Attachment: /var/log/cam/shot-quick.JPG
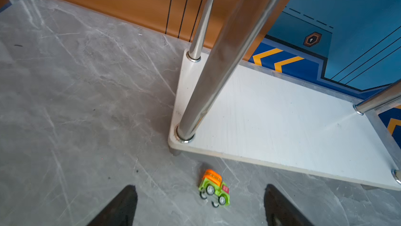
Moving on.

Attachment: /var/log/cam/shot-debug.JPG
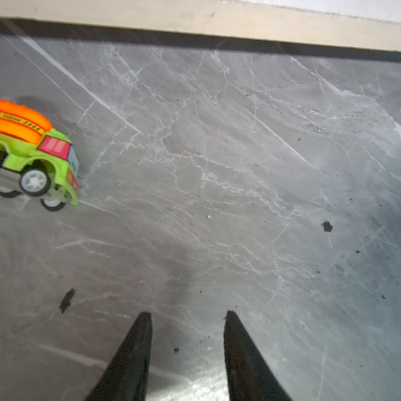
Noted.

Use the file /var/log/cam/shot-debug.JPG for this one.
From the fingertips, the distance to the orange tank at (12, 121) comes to 0.112 m.
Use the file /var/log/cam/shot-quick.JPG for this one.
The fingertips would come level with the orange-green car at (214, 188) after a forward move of 0.101 m.
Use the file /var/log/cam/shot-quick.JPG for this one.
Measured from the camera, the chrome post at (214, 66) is 0.127 m away.
